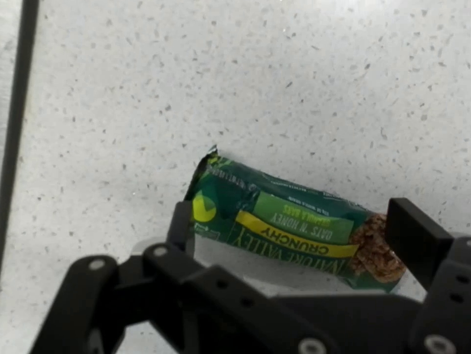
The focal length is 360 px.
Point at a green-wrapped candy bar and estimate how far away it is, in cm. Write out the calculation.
Position in the image: (288, 221)
Opposite edges: (284, 260), (312, 189)
Size in the image = √((312 − 284)² + (260 − 189)²) = 76 px
Actual size ≈ 4.1 cm
Depth = focal length × actual size ÷ size in the image = 360 × 4.1 ÷ 76 = 19.4 cm
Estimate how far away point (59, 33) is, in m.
0.181
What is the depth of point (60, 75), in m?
0.187
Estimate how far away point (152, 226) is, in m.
0.210
